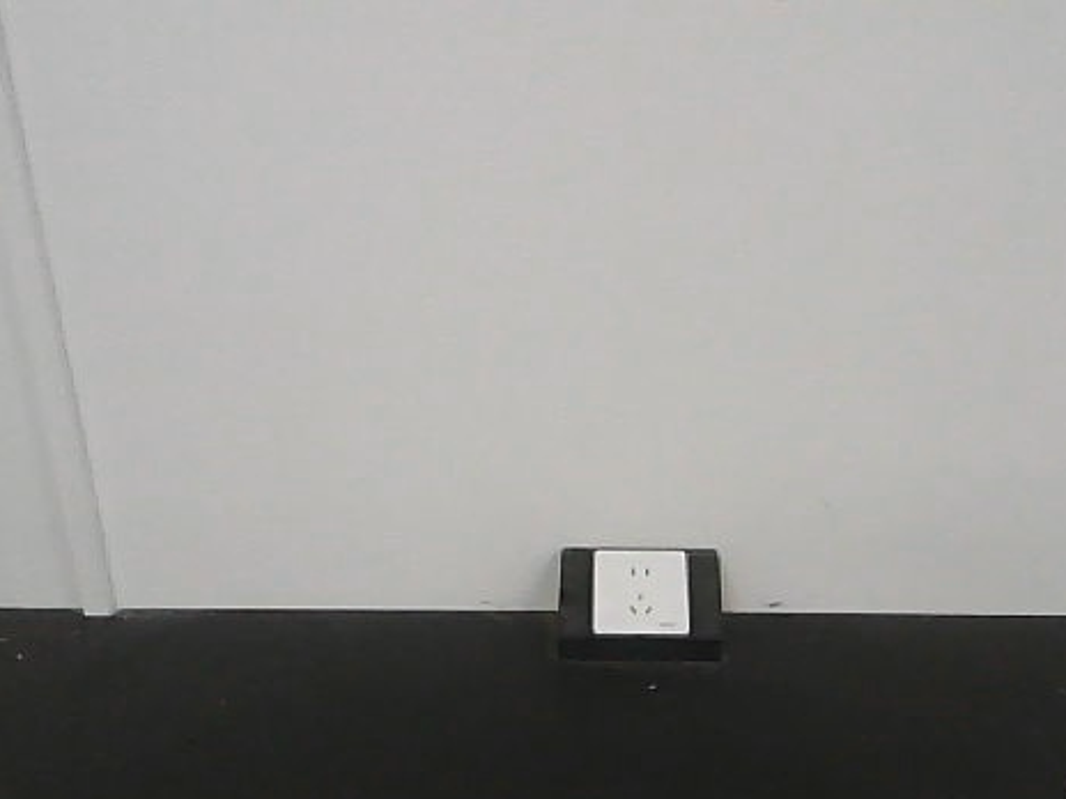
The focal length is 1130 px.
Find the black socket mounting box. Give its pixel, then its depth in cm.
(706, 641), 99.2 cm
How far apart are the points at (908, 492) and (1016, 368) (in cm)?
14.1
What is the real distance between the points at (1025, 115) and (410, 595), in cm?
67.3
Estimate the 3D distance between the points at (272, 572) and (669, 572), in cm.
37.6
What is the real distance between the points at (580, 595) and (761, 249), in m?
0.34
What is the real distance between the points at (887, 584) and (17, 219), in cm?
81.5
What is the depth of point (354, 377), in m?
0.98
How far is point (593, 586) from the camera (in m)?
1.01
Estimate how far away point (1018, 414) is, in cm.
100.2
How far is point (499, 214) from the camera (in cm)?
92.7
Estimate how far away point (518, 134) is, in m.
0.90
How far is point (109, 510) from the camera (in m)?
1.05
